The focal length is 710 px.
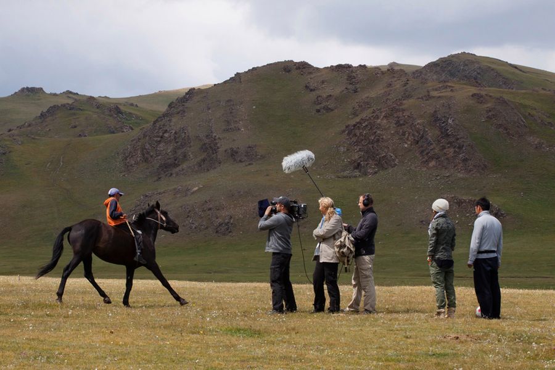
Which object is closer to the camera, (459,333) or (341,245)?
(459,333)

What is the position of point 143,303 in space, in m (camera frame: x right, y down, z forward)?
(-4.36, 3.88, 23.16)

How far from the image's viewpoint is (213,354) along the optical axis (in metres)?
14.1

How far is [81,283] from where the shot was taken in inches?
1358

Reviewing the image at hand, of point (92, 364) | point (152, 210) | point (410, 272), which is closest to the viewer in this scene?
point (92, 364)

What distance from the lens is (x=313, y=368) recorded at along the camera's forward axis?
12.9 m

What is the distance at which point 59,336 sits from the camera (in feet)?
51.7

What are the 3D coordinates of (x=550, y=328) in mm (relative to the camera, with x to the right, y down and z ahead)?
(6520, 3426, 16938)

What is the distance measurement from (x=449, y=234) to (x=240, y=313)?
621 cm

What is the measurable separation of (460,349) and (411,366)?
1847 millimetres

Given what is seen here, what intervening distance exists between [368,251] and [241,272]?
197 feet

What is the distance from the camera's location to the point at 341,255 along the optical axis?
19422 millimetres

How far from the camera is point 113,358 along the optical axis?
13500 mm

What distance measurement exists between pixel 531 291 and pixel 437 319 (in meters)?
15.3

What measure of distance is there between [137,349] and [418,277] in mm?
56456

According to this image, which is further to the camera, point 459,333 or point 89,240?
point 89,240

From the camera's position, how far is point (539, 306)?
23234 millimetres

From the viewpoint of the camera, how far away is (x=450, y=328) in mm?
16828

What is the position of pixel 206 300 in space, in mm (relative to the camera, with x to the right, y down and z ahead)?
(-2427, 3940, 24156)

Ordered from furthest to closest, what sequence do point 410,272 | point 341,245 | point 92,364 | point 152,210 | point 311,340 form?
point 410,272
point 152,210
point 341,245
point 311,340
point 92,364

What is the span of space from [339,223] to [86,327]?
7.32 m

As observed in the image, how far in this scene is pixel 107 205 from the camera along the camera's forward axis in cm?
2209

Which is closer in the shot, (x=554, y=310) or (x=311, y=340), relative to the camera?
(x=311, y=340)
